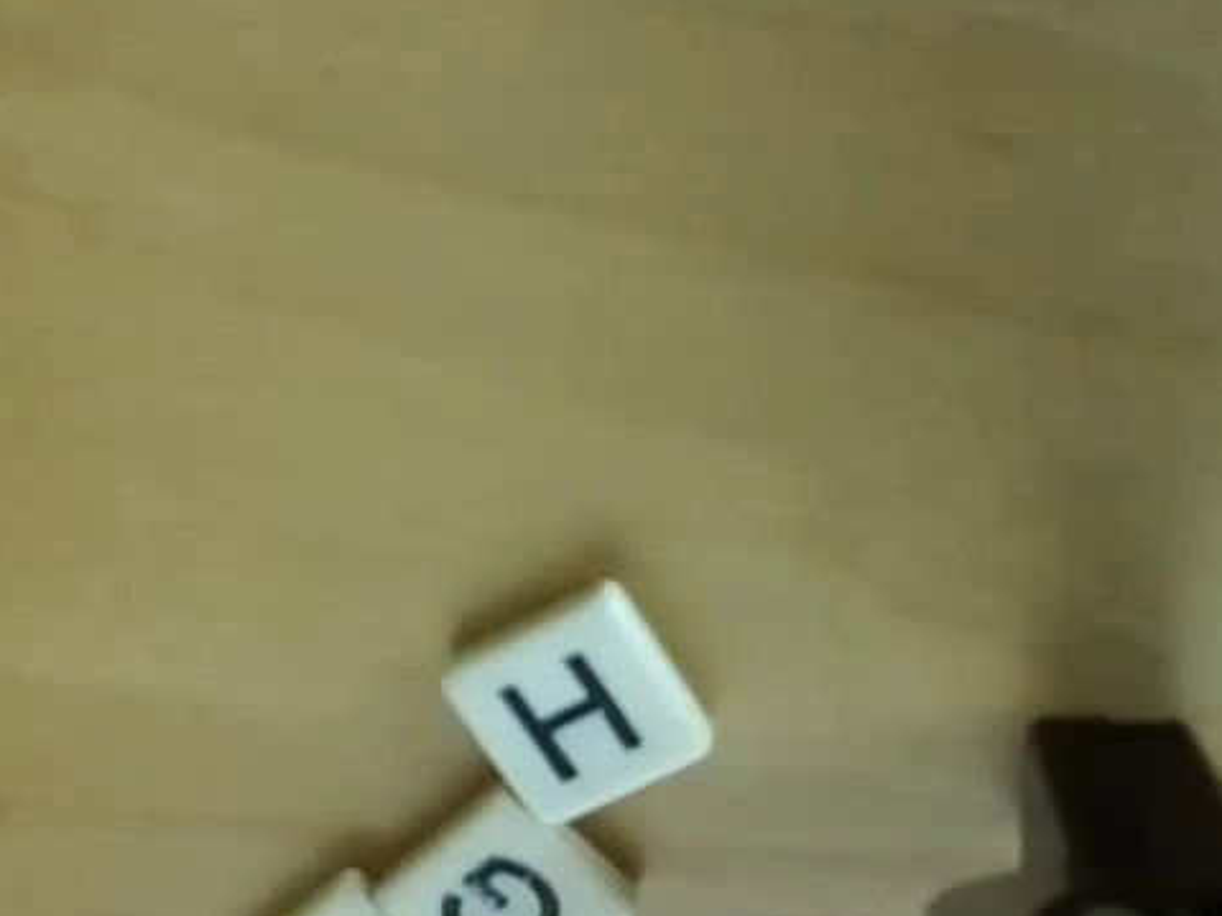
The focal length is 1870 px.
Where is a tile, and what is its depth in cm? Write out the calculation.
Pixel: (570, 695)
Endpoints: (487, 756), (671, 662)
Size in the image = sqrt((671 - 487)^2 + (756 - 662)^2) = 207 px
True size ≈ 1.9 cm
Depth = focal length * true size / size in the image = 1870 * 1.9 / 207 = 17.2 cm
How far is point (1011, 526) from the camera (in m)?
0.164
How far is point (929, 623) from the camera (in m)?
0.169
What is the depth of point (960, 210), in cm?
15.0
